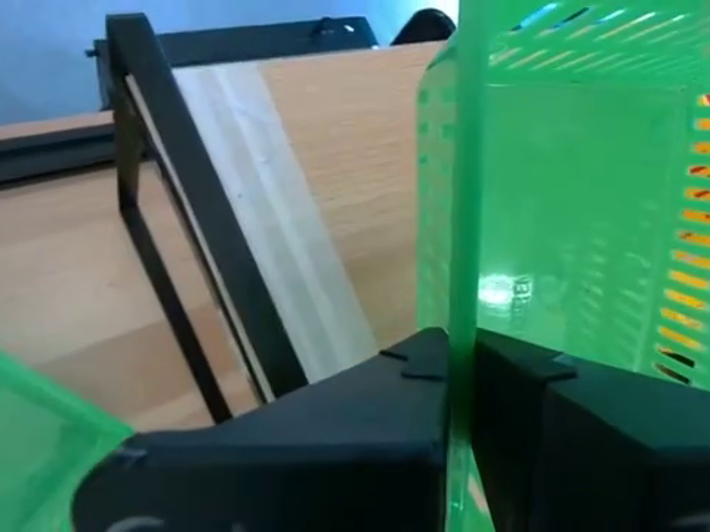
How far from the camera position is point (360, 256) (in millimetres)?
219

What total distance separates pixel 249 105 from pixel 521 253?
0.132m

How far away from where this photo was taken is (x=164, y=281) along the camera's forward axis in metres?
0.325

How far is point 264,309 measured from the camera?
0.530ft

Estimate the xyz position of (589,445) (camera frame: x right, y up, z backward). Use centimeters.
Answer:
(2.4, -1.8, -4.6)

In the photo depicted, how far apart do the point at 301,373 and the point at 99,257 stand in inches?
8.27

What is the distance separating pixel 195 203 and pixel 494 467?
0.418ft

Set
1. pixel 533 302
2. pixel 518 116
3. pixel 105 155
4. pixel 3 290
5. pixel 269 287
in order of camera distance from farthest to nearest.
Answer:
pixel 105 155 > pixel 3 290 > pixel 269 287 > pixel 533 302 > pixel 518 116

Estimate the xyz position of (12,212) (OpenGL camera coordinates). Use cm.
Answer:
(-20.0, 3.2, -30.1)

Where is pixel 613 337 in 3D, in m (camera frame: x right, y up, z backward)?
(0.104, -0.029, -0.182)

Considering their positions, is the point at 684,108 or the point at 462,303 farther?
the point at 684,108

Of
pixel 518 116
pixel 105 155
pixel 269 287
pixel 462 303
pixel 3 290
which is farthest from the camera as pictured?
pixel 105 155

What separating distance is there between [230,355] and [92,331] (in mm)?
82

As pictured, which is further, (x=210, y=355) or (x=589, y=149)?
(x=210, y=355)

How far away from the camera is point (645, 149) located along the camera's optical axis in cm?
16.1

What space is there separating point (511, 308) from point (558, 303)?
0.066 ft

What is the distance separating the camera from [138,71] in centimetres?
16.8

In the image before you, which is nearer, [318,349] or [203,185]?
[203,185]

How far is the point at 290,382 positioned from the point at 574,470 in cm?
12.2

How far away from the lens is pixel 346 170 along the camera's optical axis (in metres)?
0.227

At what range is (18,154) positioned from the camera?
29.7 centimetres

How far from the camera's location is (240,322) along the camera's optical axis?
0.524 ft

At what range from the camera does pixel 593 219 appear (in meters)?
0.168
